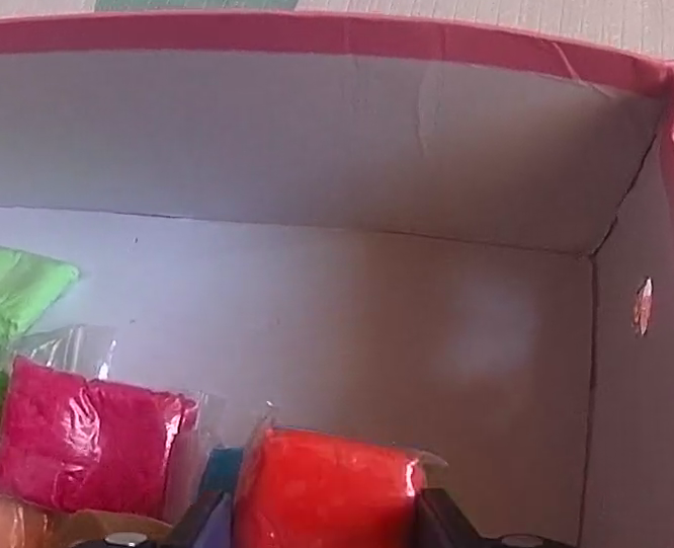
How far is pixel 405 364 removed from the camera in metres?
0.242

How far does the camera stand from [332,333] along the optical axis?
0.814 ft

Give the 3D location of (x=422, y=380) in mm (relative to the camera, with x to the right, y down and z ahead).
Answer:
(28, 34, 239)

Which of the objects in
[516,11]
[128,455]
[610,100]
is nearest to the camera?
[610,100]

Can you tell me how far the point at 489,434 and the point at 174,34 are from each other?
0.491 ft

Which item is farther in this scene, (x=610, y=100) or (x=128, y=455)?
(x=128, y=455)

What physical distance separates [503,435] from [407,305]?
5.3 centimetres

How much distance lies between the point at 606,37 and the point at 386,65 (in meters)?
0.162

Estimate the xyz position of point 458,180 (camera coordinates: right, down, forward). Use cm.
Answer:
(3.6, -2.8, 22.0)

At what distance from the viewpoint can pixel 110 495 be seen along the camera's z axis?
8.45 inches

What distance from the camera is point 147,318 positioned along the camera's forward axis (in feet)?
0.839

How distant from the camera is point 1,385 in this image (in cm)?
22.7

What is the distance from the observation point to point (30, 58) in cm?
18.6

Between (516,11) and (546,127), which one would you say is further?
(516,11)

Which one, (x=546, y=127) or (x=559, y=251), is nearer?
(x=546, y=127)

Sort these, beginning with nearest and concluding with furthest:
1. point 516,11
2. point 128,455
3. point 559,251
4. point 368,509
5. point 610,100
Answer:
point 368,509
point 610,100
point 128,455
point 559,251
point 516,11

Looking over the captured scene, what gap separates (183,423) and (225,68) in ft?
0.355

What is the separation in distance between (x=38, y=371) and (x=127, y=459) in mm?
40

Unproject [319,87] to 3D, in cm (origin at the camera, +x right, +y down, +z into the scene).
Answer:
(-0.4, -4.7, 18.7)

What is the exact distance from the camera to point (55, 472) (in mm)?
213

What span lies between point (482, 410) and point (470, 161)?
3.12 inches

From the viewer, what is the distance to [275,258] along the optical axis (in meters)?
0.261

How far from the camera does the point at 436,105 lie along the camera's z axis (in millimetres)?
187
